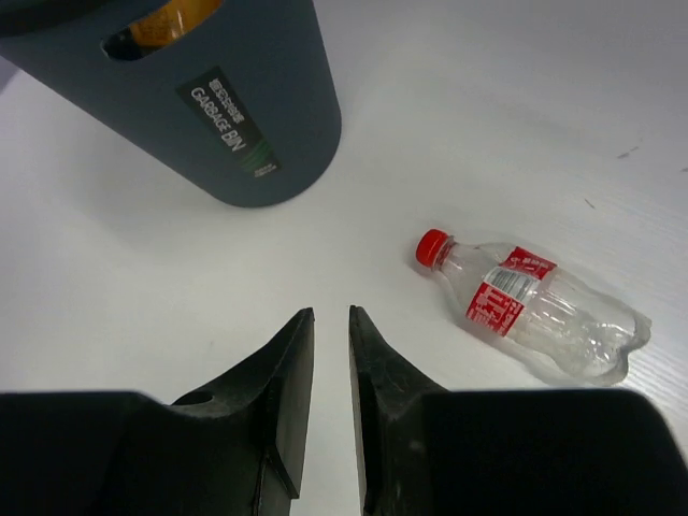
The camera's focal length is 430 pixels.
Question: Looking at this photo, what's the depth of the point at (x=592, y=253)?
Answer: 32.3 cm

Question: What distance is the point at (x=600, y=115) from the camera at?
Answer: 35.2 cm

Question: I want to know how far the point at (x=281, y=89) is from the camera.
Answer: 26.7 cm

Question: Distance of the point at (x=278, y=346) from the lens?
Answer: 10.5 cm

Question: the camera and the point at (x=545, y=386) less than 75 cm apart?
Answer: yes

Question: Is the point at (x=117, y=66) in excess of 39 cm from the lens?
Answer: no

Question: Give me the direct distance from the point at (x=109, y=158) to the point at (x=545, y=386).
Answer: 46.7 cm

